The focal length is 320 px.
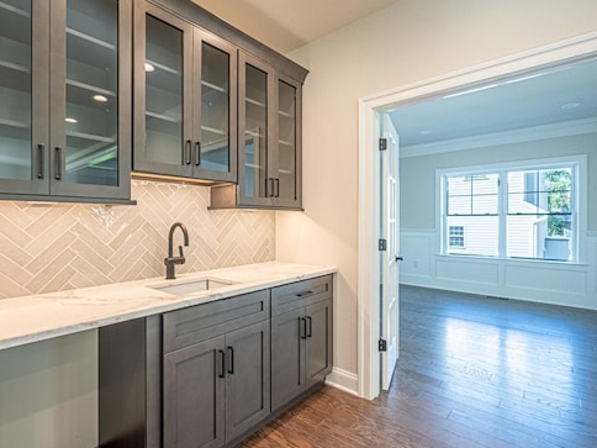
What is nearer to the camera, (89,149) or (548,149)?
(89,149)

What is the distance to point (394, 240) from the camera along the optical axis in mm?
2931

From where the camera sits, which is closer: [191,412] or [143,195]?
[191,412]

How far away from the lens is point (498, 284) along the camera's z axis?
5.92 metres

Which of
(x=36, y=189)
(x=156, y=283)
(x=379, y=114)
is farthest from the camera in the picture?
(x=379, y=114)

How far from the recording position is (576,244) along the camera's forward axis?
17.6ft

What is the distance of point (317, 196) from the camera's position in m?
2.74

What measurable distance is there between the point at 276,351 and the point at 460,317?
3.53 meters

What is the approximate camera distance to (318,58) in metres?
2.73

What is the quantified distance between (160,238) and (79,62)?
1108mm

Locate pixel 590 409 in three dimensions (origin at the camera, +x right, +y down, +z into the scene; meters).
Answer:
(2.06, 1.32, 2.41)

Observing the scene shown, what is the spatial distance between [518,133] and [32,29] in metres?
6.59

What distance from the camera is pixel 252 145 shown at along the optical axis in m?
2.38

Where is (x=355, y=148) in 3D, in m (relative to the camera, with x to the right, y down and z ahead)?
(0.44, -0.59, 2.50)

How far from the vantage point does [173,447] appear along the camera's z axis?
146 centimetres

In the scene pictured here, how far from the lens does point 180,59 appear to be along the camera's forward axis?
1.86 metres

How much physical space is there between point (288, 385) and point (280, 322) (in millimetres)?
448

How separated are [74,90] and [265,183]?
4.35 feet

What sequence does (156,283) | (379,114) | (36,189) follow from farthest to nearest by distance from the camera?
(379,114)
(156,283)
(36,189)

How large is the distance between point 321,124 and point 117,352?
2.19m

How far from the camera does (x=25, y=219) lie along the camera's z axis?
154 centimetres

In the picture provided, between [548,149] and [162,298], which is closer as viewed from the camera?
[162,298]

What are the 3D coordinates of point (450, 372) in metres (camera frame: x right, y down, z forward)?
(1.35, 1.32, 2.94)
